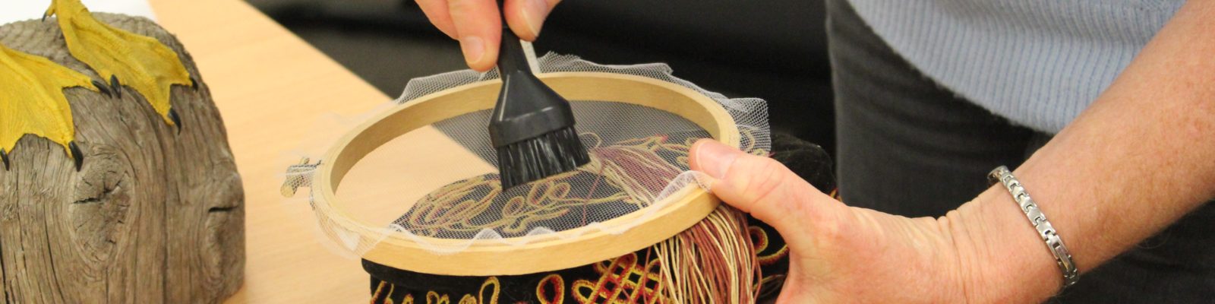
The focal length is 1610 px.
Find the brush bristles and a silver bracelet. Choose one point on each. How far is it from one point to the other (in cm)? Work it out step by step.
Brush bristles: pixel (541, 157), depth ≈ 72.3 cm
Silver bracelet: pixel (1038, 223), depth ≈ 68.6 cm
Offset in the image plane ≈ 21.5 cm
Depth offset = 72.3 − 68.6 = 3.7 cm
Total distance = √(offset in the image plane² + depth offset²) = √(21.5² + 3.7²) = 21.8 cm
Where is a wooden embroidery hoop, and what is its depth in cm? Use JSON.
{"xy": [542, 243], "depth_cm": 63.7}
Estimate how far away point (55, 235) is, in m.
0.79
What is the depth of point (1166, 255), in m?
0.77
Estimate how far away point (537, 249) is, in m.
0.64
